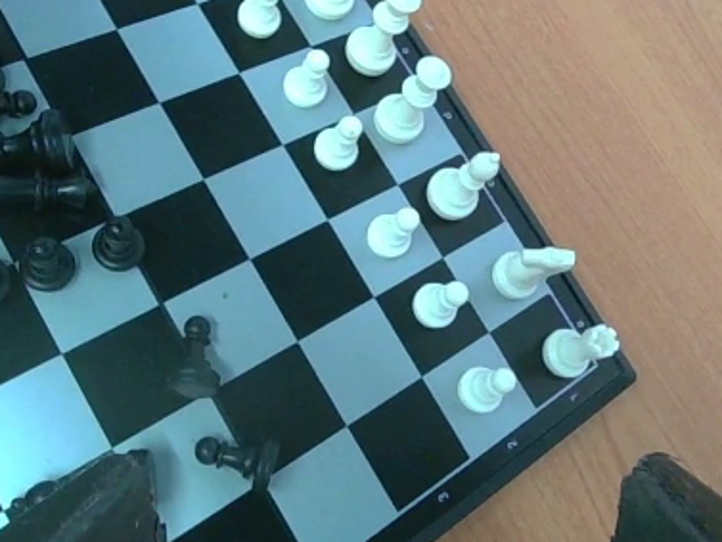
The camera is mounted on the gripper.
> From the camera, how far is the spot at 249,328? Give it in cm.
24.3 centimetres
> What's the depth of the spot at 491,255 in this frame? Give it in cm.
27.9 centimetres
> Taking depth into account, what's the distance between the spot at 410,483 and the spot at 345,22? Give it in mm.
173 millimetres
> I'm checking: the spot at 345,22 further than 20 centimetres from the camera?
yes
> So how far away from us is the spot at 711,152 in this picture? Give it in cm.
35.4 centimetres
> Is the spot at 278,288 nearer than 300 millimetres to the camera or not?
yes
